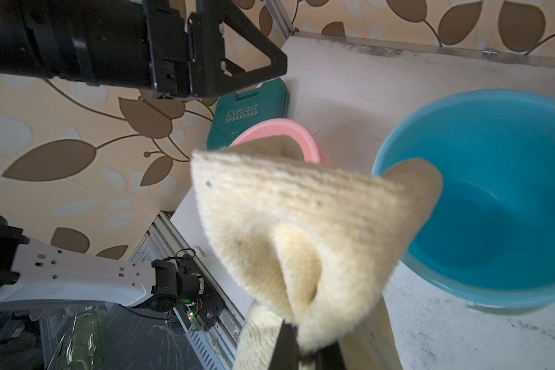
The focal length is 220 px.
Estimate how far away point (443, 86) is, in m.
0.465
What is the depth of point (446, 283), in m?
0.205
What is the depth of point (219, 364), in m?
0.465
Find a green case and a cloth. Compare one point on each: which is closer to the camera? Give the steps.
Green case: at (244, 110), depth ≈ 62.9 cm
Cloth: at (312, 230), depth ≈ 5.4 cm
Depths: 5.4 < 62.9
Closer: cloth
